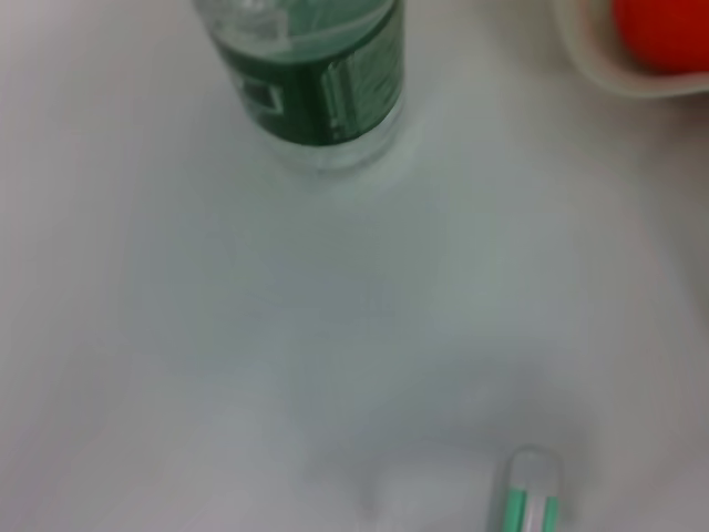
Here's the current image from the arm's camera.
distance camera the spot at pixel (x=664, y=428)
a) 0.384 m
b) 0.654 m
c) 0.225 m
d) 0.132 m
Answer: c
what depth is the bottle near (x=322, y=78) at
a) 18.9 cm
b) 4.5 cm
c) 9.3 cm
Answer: a
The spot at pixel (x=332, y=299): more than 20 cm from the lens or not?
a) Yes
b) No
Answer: a
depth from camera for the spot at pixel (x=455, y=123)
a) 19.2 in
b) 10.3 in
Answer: b
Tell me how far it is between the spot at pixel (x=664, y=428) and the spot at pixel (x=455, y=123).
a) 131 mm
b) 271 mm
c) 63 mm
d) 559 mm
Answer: a
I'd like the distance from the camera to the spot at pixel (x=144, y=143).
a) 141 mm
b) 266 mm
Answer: b
